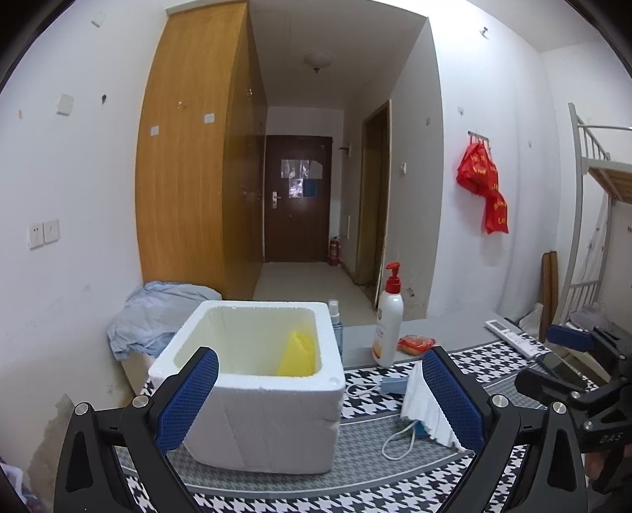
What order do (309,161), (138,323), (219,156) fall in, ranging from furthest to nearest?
(309,161), (219,156), (138,323)

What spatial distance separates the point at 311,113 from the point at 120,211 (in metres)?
3.34

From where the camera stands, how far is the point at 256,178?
288.0 cm

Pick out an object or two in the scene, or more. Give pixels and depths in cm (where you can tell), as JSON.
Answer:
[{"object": "houndstooth cloth", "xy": [369, 490]}, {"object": "phone", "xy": [559, 365]}, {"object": "yellow sponge", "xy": [298, 353], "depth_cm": 29.0}, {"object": "white foam box", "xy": [253, 382], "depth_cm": 17.7}, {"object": "white mask", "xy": [422, 410], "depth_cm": 26.8}]

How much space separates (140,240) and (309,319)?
1438 millimetres

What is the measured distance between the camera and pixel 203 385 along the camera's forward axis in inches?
3.38

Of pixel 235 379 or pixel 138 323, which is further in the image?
pixel 138 323

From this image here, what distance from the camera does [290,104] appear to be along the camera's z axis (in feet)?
11.00

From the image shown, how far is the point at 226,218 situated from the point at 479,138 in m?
1.71

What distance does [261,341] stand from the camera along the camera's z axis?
0.33 meters

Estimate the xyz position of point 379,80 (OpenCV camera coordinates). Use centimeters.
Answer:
(65.2, -188.2, 207.2)

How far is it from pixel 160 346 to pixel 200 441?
93.3 cm

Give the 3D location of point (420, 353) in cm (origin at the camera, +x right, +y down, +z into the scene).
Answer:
(21.6, 19.6, 44.7)

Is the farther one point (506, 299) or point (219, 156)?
point (506, 299)

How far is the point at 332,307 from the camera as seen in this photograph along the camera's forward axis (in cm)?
42.3

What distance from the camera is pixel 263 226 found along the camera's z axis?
3.81m

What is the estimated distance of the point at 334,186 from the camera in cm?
380.8

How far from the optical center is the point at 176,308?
111.5cm
